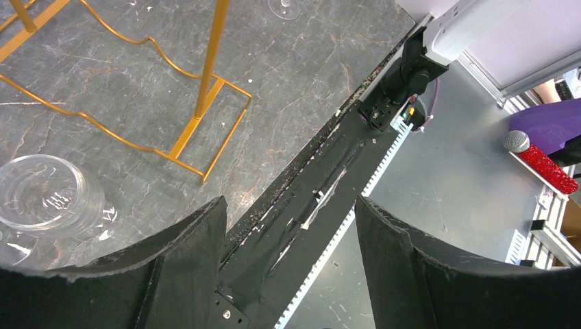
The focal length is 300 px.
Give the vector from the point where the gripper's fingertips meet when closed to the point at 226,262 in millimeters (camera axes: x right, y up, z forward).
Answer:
(-98, -123, 282)

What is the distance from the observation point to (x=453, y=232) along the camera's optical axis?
1.957ft

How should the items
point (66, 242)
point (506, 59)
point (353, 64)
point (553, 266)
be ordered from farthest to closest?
point (506, 59), point (553, 266), point (353, 64), point (66, 242)

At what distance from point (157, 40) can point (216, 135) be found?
0.185 m

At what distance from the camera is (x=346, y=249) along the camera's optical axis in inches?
19.77

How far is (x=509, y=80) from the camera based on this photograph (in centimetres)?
76.3

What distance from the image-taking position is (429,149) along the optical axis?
2.083 feet

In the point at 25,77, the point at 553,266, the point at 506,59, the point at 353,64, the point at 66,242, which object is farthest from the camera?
the point at 506,59

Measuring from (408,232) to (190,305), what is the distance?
0.246 feet

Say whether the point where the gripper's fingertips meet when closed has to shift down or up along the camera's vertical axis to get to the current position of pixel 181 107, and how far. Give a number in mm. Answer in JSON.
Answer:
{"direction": "up", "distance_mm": 110}

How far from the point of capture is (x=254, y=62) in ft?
1.768

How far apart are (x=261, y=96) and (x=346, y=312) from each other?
0.386 m

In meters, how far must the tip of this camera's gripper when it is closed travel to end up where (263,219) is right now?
0.329

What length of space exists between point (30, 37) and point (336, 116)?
19.19 inches

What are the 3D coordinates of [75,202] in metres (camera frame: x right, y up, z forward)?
(-0.177, -0.029, 0.236)

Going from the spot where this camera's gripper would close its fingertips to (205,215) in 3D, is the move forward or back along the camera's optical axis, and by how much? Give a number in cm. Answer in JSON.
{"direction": "back", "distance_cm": 3.5}

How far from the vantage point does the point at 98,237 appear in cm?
38.3

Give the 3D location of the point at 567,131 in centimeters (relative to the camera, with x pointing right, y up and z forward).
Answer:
(61.7, 7.8, 66.6)

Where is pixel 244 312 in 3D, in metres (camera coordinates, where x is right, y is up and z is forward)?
(-0.073, -0.209, 0.419)

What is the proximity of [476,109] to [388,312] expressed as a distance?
77.9 cm

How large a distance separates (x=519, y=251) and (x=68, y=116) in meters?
0.886

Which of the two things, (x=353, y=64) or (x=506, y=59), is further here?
(x=506, y=59)

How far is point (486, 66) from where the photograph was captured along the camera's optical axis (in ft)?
2.533

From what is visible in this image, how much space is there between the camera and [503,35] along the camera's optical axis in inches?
27.70

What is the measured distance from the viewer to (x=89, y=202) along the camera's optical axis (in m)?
0.262

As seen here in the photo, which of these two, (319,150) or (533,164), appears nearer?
(319,150)

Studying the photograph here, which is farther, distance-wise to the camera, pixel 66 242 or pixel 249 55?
pixel 249 55
